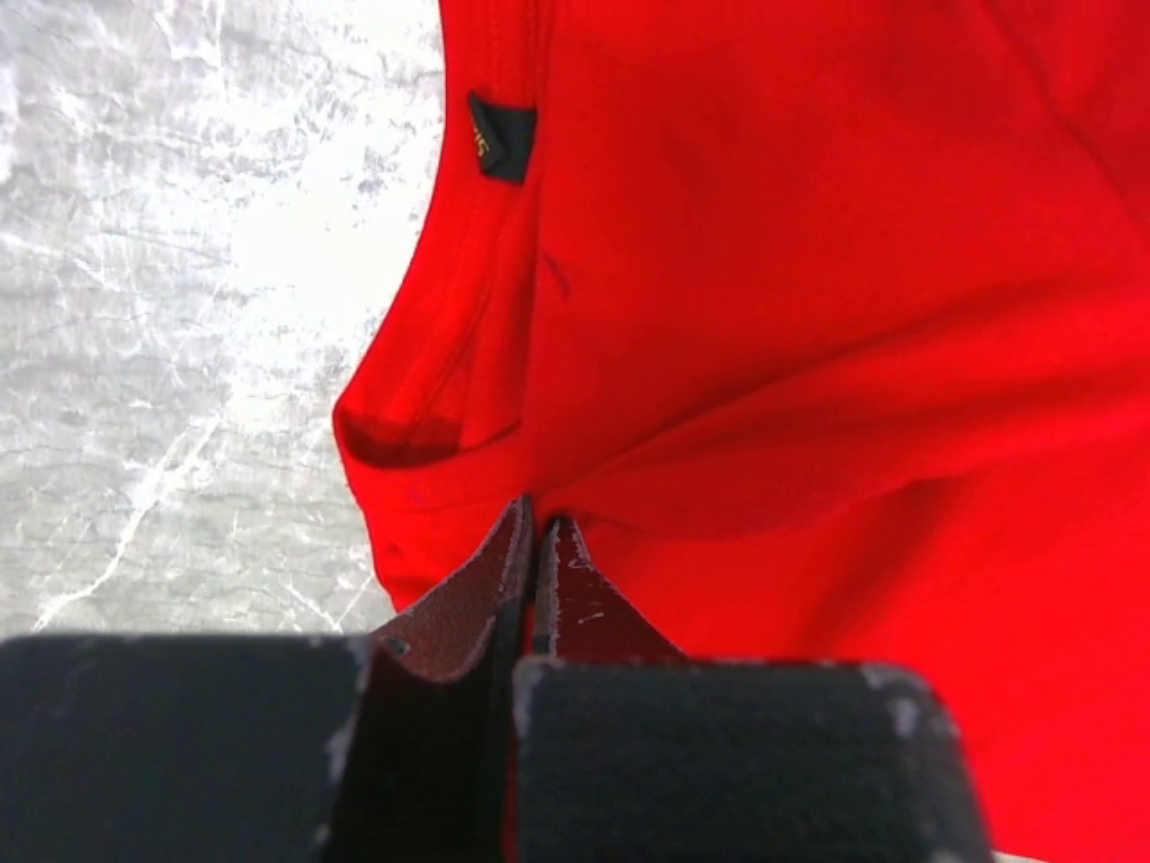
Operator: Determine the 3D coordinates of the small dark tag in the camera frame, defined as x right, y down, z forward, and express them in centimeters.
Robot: (-1.7, -7.2, 16.5)
